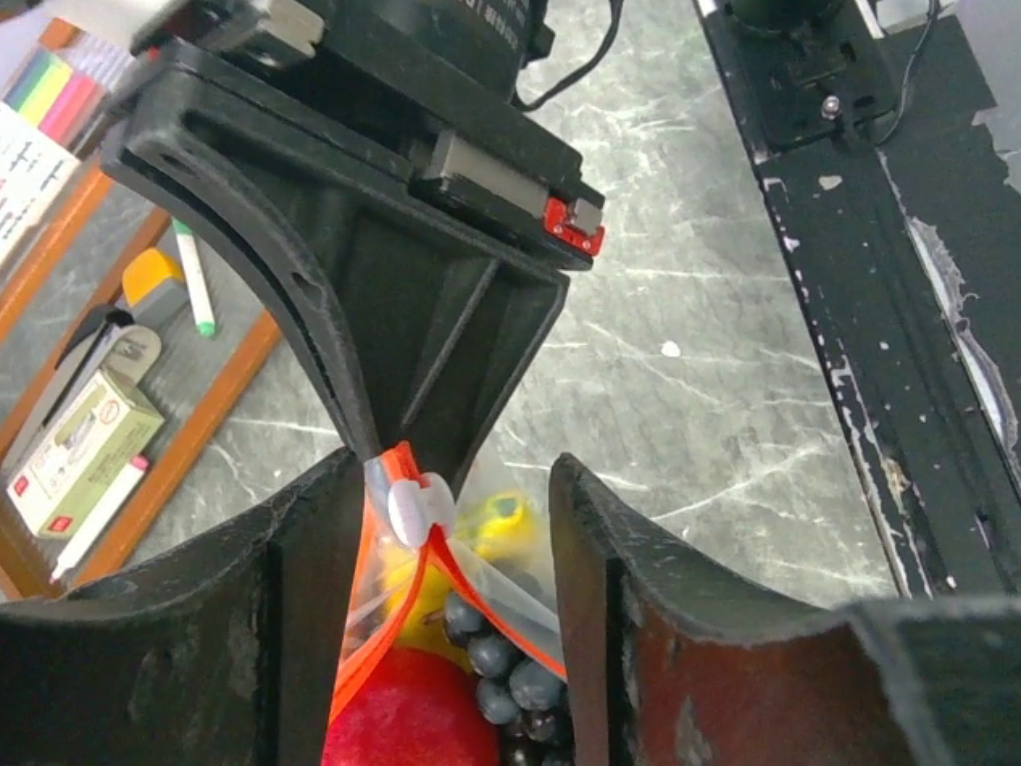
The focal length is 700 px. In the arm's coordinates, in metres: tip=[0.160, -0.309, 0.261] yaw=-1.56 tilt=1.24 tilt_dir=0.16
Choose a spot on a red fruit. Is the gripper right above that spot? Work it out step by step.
Red fruit: at (410, 724)
Going straight down, the gripper lands at: (656, 555)
Gap right in the picture ≈ -0.065 m
Gap up in the picture ≈ -0.069 m
Picture right, in the arm's axes = (cos(yaw), sin(yaw)) = (cos(-1.56), sin(-1.56)) = (0.011, -1.000)
Picture up, in the arm's axes = (-sin(yaw), cos(yaw)) = (1.000, 0.011)
Move = gap right * picture right + gap up * picture up = -0.065 * (0.011, -1.000) + (-0.069) * (1.000, 0.011) = (-0.070, 0.064) m
Goal = tip + move = (0.160, -0.309) + (-0.070, 0.064) = (0.090, -0.245) m
Length of the move = sqrt((-0.070)^2 + 0.064^2) = 0.095 m
Lined up (within 0.02 m)? 0.095 >= 0.02, so no
